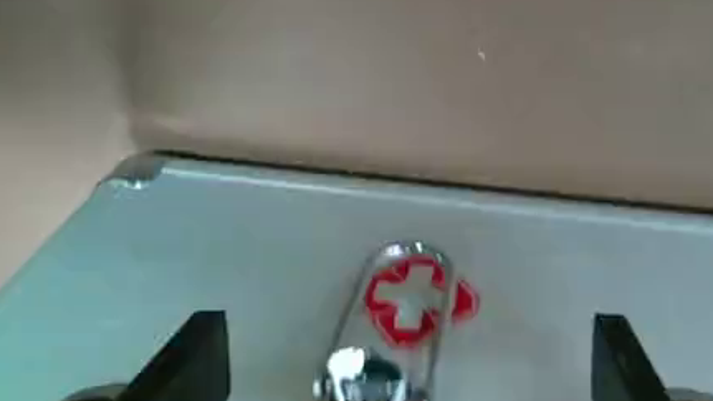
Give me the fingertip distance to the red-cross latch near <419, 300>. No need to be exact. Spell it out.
Two centimetres

